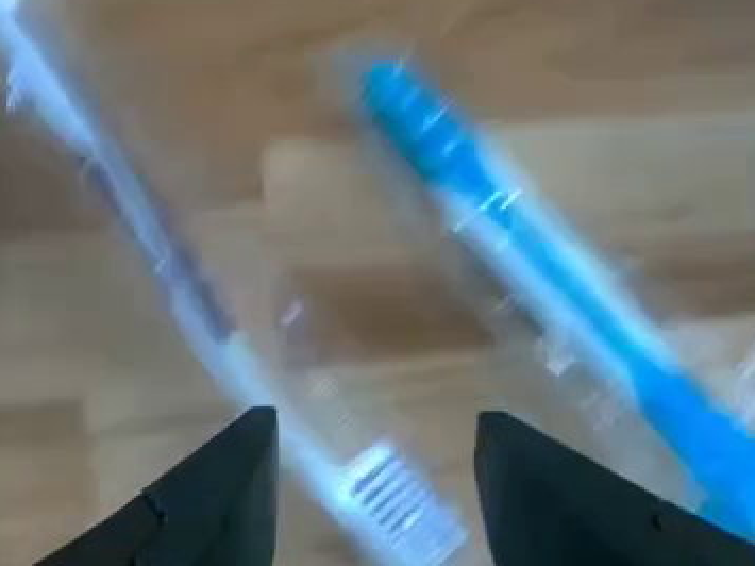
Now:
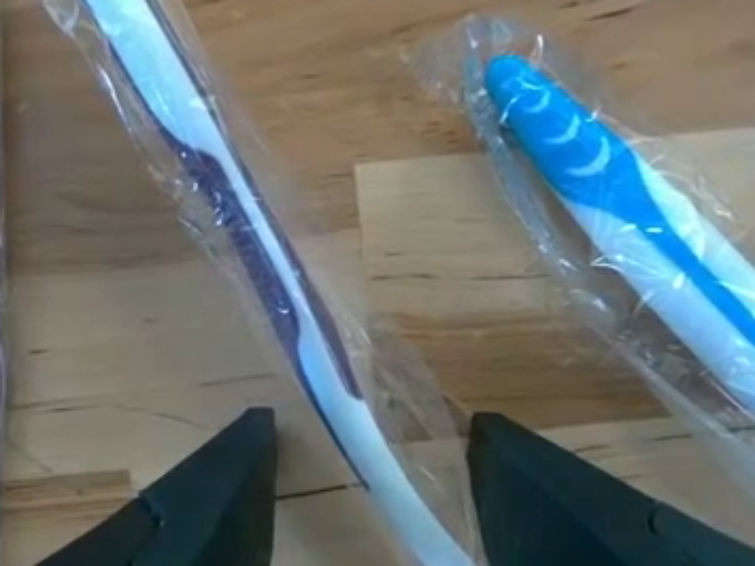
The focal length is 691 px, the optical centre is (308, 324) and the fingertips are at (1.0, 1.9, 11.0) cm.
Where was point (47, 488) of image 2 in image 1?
[8, 416]
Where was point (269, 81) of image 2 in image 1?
[194, 76]
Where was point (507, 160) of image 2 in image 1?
[379, 147]
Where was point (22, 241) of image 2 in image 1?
out of view
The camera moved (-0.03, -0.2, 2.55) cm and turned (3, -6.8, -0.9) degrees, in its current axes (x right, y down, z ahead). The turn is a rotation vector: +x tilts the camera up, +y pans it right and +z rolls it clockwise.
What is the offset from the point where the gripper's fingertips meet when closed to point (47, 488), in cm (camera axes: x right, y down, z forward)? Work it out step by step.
Match in image 1: (8, 416)
Lens distortion: small
Corrected for the turn = (8, 416) rotated by (-3, 6.8, 0.9) degrees = (98, 444)
Shift in x = 98 - 47 = 51 px
Pixels from centre = 98 - 308 = -210 px
Depth = (focal length * move right - pixels from centre * move ahead) / shift = (691 * (-0.03) - (-210) * 2.55) / 51 = (-20.73 - (-535.5)) / 51 = 514.77 / 51 = 10.1 cm
Right of the camera = (x - centre x) * depth / focal length = (47 - 308) * 10.1 / 691 = -3.8 cm
Down from the camera = (y - centre y) * depth / focal length = (488 - 324) * 10.1 / 691 = 2.4 cm
Offset = (right, down, depth) - fingertips = (-3.8, 2.4, 10.1) - (1.0, 1.9, 11.0) = (-4.8, 0.5, -0.9) cm
Would closing now pinch that exact spot? maybe
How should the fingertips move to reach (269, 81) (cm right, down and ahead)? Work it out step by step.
Match in image 1: (194, 76)
Lens distortion: small
Corrected for the turn = (194, 76) rotated by (-3, 6.8, 0.9) degrees = (282, 118)
Shift in y = 118 - 81 = 37 px
Pixels from centre = 118 - 324 = -206 px
Depth = (focal length * move down - pixels from centre * move ahead) / shift = (691 * (-0.2) - (-206) * 2.55) / 37 = (-138.2 - (-525.3)) / 37 = 387.1 / 37 = 10.5 cm
Right of the camera = (x - centre x) * depth / focal length = (269 - 308) * 10.5 / 691 = -0.6 cm
Down from the camera = (y - centre y) * depth / focal length = (81 - 324) * 10.5 / 691 = -3.7 cm
Offset = (right, down, depth) - fingertips = (-0.6, -3.7, 10.5) - (1.0, 1.9, 11.0) = (-1.6, -5.6, -0.5) cm
Would closing now pinch that exact spot? no
